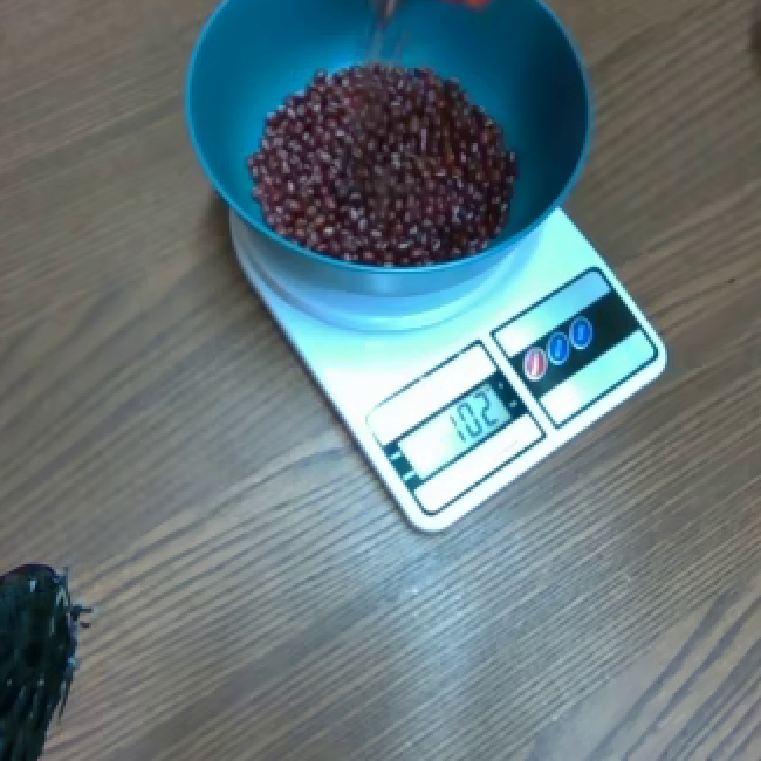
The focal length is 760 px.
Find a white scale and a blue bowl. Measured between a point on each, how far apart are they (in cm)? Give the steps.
White scale: at (469, 373), depth: about 35.6 cm
Blue bowl: at (286, 31), depth: about 35.2 cm
Gap in the image plane: about 18.0 cm
Depth gap = 35.6 - 35.2 = 0.4 cm
Total distance = sqrt(gap in the image plane^2 + depth gap^2) = sqrt(18.0^2 + 0.4^2) = 18.0 cm
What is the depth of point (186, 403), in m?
0.36
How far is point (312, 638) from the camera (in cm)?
32.7
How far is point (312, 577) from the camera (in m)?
0.34
